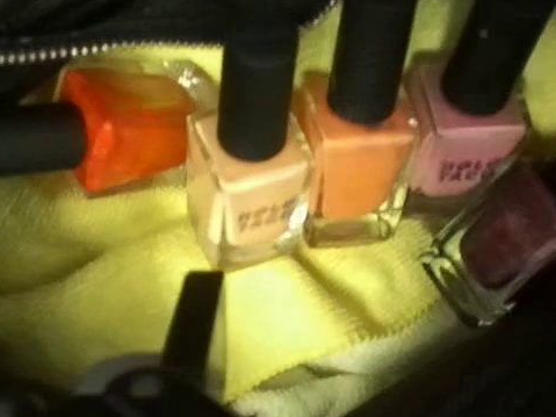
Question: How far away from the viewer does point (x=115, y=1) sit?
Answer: 19.1 cm.

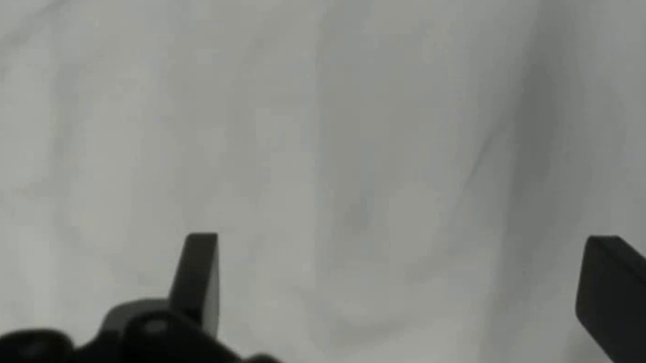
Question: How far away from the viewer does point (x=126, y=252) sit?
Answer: 28.8 cm.

